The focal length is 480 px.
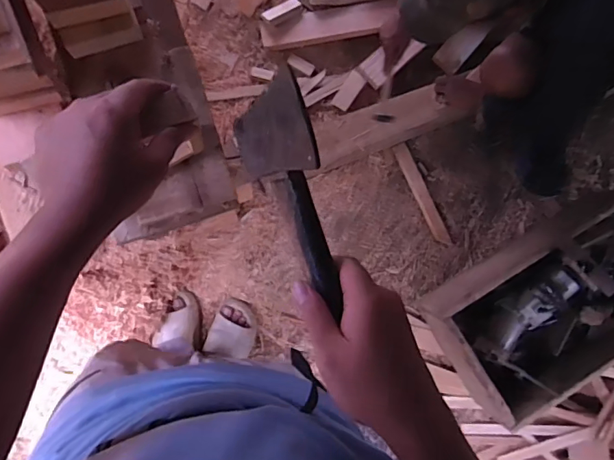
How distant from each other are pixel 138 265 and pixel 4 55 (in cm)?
79.2

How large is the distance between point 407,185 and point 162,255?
70.2 centimetres

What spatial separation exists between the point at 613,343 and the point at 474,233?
451mm

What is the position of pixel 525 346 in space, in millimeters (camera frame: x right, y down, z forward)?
(531, 283, 1148)

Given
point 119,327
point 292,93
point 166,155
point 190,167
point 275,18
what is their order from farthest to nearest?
point 275,18 → point 119,327 → point 190,167 → point 166,155 → point 292,93

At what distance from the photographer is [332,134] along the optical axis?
4.227 feet

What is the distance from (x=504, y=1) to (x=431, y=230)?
716 millimetres

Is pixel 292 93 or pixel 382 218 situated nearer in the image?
pixel 292 93

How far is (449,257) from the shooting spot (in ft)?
4.55

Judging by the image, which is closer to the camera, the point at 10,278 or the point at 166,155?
the point at 10,278

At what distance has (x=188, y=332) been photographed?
1326mm

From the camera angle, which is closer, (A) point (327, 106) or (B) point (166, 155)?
(B) point (166, 155)

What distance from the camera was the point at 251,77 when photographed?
4.397 ft

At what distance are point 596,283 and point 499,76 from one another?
1.714ft

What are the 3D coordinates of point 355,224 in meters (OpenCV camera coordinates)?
(0.140, -0.015, 1.381)

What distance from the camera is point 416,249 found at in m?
1.38

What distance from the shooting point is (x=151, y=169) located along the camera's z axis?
423mm

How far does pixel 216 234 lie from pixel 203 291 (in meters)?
0.17

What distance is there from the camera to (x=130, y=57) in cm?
63.2

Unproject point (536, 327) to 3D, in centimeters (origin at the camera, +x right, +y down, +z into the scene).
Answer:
(55.2, 23.4, 113.1)

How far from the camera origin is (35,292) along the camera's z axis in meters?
0.36

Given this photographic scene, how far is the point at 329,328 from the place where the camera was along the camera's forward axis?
0.36 meters

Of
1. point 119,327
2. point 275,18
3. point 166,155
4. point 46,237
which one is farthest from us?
point 275,18
